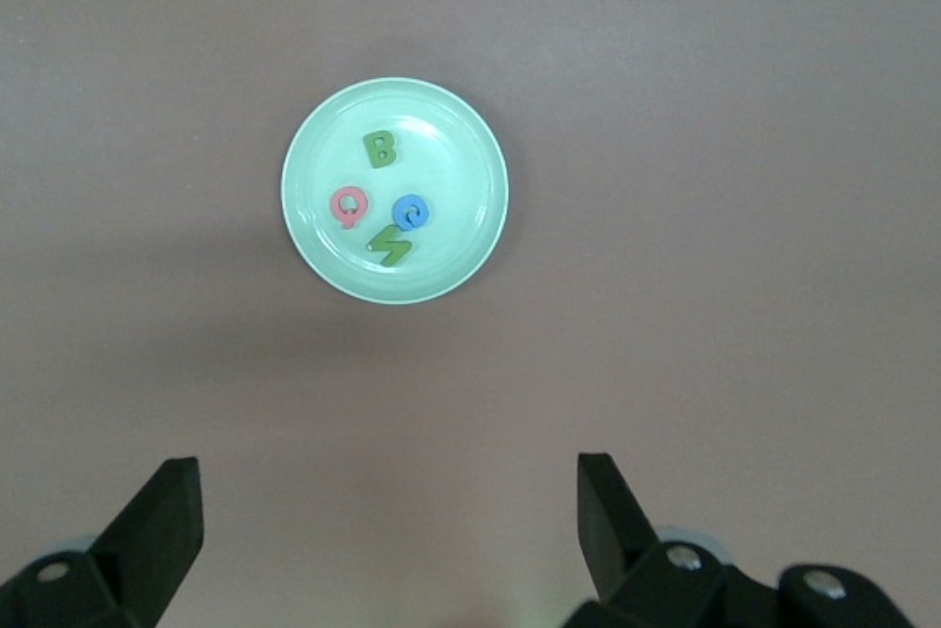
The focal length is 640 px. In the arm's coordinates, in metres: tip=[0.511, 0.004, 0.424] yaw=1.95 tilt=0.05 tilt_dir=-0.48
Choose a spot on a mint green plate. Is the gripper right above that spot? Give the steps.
Mint green plate: pixel (397, 177)
Going straight down, the gripper lands at: (433, 229)
Error right in the image ≈ -0.032 m
Error up in the image ≈ 0.047 m
Image right, in the arm's axes = (cos(yaw), sin(yaw)) = (cos(1.95), sin(1.95)) = (-0.370, 0.929)
Image up, in the arm's axes = (-sin(yaw), cos(yaw)) = (-0.929, -0.370)
Move = error right × image right + error up × image up = -0.032 × (-0.370, 0.929) + 0.047 × (-0.929, -0.370) = (-0.032, -0.047) m
New position = tip + move = (0.511, 0.004) + (-0.032, -0.047) = (0.479, -0.043) m
Distance to move = √((-0.032)² + (-0.047)²) = 0.057 m
Lined up (within 0.02 m)? 0.057 ≥ 0.02, so no
